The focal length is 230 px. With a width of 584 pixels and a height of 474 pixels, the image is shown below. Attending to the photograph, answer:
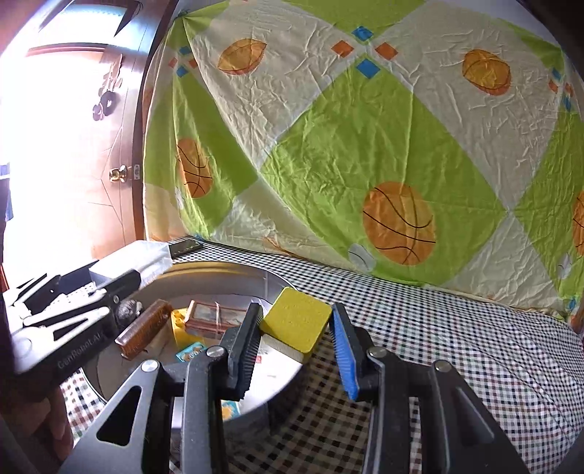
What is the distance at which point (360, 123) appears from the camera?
0.355 metres

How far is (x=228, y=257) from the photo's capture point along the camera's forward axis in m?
0.513

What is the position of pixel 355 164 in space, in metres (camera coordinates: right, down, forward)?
(0.113, -0.160, 0.385)

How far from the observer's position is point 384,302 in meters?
0.373

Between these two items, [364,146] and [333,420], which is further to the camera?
[364,146]

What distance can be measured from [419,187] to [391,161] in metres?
0.069

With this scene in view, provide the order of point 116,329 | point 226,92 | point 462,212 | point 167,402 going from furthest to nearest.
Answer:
point 226,92 > point 462,212 > point 116,329 > point 167,402

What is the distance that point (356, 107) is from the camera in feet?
1.138

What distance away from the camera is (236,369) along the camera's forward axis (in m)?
0.067

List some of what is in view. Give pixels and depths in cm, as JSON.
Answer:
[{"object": "yellow sponge block", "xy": [295, 317], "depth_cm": 10.8}, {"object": "checkered tablecloth", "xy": [456, 328], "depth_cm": 29.6}]

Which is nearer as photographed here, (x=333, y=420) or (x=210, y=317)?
(x=333, y=420)

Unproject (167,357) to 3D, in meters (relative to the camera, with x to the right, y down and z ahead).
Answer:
(-0.147, 0.123, 0.207)

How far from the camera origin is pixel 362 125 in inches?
13.94

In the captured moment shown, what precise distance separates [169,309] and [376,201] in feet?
1.257

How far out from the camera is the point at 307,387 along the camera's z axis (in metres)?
0.205

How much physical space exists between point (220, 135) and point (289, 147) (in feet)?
0.652

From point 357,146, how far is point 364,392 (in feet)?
1.324

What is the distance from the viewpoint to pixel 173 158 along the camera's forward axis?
21.33 inches
